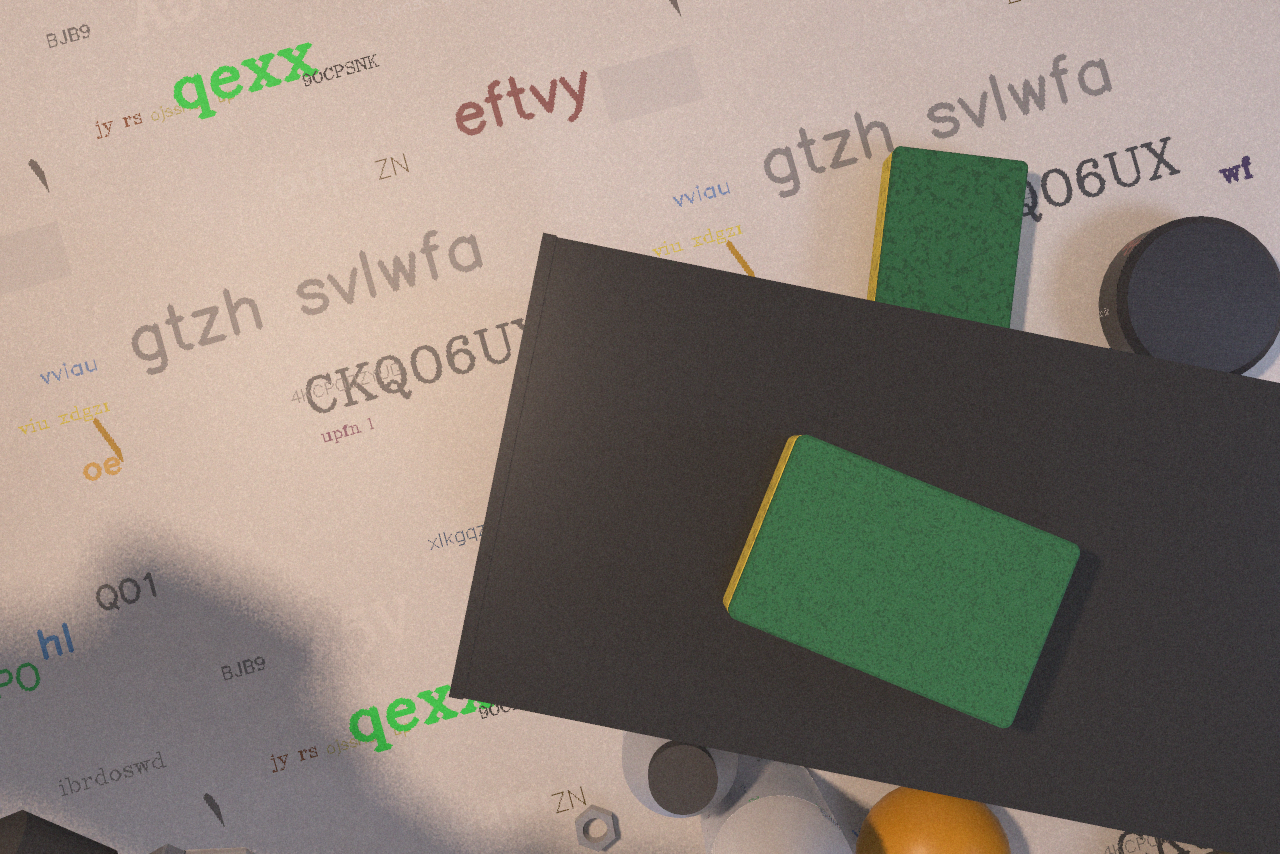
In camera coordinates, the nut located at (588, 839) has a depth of 27.9 inches.
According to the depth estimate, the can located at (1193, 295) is 27.1 inches from the camera.
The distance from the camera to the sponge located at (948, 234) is 27.1 inches.
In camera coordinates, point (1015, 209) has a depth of 27.1 inches.
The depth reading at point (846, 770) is 19.4 inches.
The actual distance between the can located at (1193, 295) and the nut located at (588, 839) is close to 16.2 inches.
